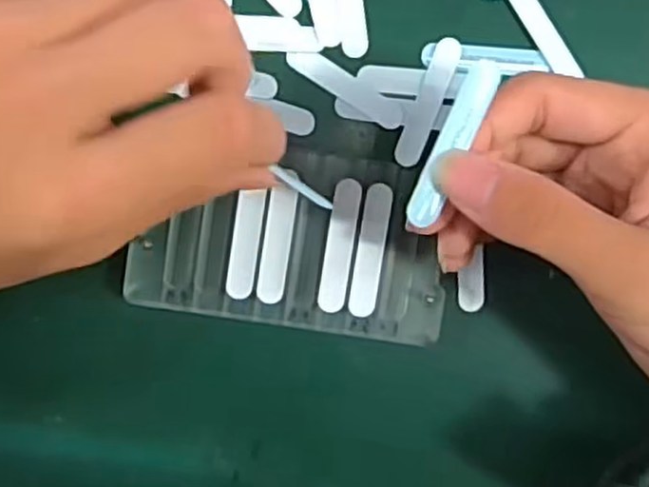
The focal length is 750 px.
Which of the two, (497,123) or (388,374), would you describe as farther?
(388,374)

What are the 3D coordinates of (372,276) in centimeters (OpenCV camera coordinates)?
(1.9, 1.3, 28.9)

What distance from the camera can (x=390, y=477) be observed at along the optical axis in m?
0.308

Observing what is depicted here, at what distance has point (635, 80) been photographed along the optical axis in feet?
0.978

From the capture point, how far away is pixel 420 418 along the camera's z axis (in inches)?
12.05

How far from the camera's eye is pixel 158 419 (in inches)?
11.93

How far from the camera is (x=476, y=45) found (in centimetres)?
29.3

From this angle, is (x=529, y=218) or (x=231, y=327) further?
(x=231, y=327)

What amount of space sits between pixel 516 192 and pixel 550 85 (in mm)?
40

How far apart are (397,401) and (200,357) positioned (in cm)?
8.2

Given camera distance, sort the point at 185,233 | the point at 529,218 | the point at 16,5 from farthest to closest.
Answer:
the point at 185,233, the point at 529,218, the point at 16,5

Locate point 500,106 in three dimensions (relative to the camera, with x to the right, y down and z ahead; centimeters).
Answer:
(5.2, -4.1, 22.5)

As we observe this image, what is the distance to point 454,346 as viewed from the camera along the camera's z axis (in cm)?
30.5

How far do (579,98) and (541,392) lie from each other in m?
0.131

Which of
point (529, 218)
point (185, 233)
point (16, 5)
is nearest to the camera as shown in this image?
point (16, 5)

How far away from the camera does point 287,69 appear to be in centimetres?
28.9

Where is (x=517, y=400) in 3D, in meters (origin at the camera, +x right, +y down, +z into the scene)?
(0.078, 0.064, 0.308)

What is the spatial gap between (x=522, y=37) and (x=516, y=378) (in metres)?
0.135

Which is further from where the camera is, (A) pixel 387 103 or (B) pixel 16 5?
(A) pixel 387 103

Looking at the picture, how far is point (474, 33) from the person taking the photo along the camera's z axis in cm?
29.2

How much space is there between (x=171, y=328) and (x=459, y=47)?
0.519 ft

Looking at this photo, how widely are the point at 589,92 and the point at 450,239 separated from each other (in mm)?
60

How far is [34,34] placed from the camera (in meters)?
0.171
